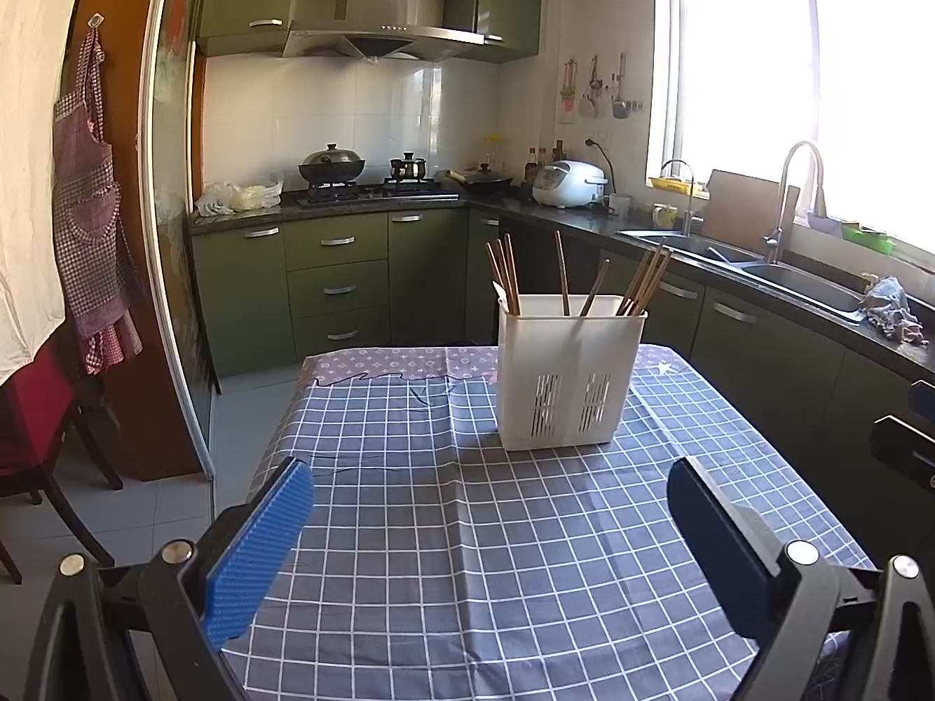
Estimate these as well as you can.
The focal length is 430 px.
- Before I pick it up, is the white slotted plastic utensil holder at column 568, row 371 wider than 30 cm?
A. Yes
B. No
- B.
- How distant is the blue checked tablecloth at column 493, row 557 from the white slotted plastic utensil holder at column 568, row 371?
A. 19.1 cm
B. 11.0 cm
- A.
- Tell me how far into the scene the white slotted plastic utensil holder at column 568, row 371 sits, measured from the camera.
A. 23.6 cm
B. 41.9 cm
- B.
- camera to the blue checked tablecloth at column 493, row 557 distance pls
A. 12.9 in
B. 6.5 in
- A.
